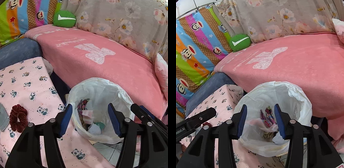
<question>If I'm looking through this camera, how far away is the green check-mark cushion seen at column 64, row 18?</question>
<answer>Around 32.2 inches</answer>
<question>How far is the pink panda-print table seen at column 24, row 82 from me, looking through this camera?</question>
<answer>Around 10.5 inches</answer>
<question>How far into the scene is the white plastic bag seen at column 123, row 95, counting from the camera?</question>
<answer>Around 12.0 inches</answer>
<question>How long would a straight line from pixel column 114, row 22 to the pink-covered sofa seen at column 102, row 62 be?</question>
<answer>Around 26.5 inches</answer>
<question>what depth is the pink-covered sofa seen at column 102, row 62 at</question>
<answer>Around 15.7 inches</answer>
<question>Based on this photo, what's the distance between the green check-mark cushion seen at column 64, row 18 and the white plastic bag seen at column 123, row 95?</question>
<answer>Around 46.8 inches</answer>
